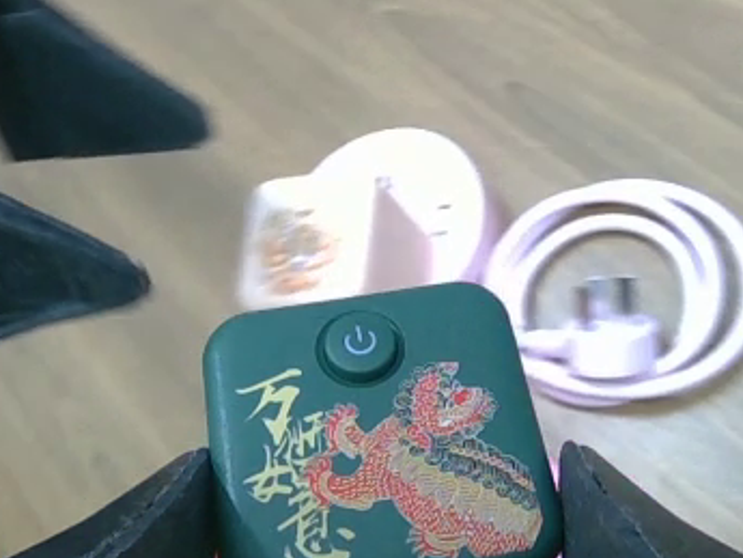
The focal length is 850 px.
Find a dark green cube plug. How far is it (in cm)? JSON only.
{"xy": [388, 515], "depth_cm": 13.7}
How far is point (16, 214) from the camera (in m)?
0.206
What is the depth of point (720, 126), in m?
0.362
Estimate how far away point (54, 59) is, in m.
0.267
